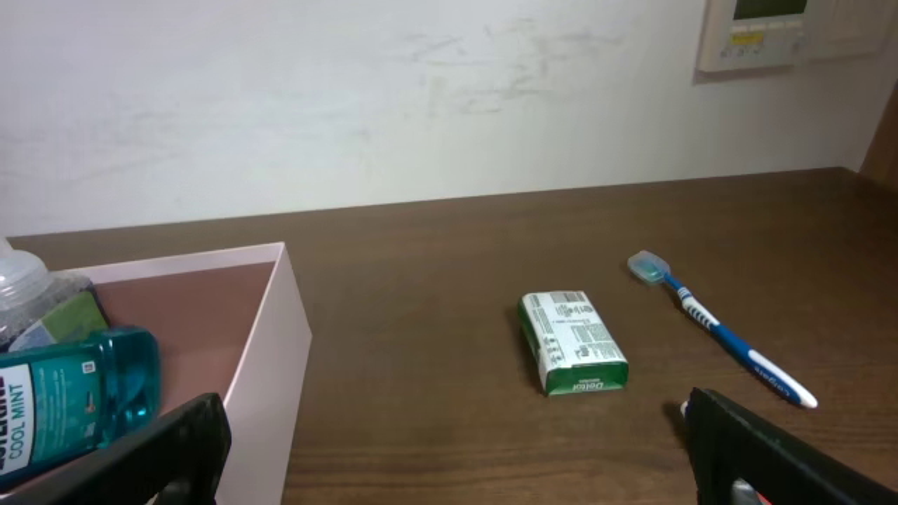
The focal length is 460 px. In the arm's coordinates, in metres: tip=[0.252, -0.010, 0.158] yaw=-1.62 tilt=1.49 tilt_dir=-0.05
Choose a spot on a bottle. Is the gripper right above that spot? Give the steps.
Bottle: pixel (79, 387)
Going straight down, the gripper lands: below the picture
Gap right in the picture ≈ -0.225 m
Gap up in the picture ≈ 0.126 m
Picture right, in the arm's axes = (cos(yaw), sin(yaw)) = (cos(-1.62), sin(-1.62)) = (-0.049, -0.999)
Picture up, in the arm's axes = (-sin(yaw), cos(yaw)) = (0.999, -0.049)
Move = gap right * picture right + gap up * picture up = -0.225 * (-0.049, -0.999) + 0.126 * (0.999, -0.049) = (0.137, 0.219) m
Goal = tip + move = (0.252, -0.010) + (0.137, 0.219) = (0.389, 0.209) m
Distance to move = sqrt(0.137^2 + 0.219^2) = 0.258 m
Lined up (within 0.02 m)? 0.258 >= 0.02, so no
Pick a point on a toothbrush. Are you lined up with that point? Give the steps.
Toothbrush: pixel (650, 268)
Going straight down, the gripper lands: below the picture
Gap right in the picture ≈ 0.178 m
Gap up in the picture ≈ 0.294 m
Picture right, in the arm's axes = (cos(yaw), sin(yaw)) = (cos(-1.62), sin(-1.62)) = (-0.049, -0.999)
Picture up, in the arm's axes = (-sin(yaw), cos(yaw)) = (0.999, -0.049)
Move = gap right * picture right + gap up * picture up = 0.178 * (-0.049, -0.999) + 0.294 * (0.999, -0.049) = (0.285, -0.192) m
Goal = tip + move = (0.252, -0.010) + (0.285, -0.192) = (0.537, -0.202) m
Distance to move = sqrt(0.285^2 + (-0.192)^2) = 0.344 m
Lined up (within 0.02 m)? 0.344 >= 0.02, so no
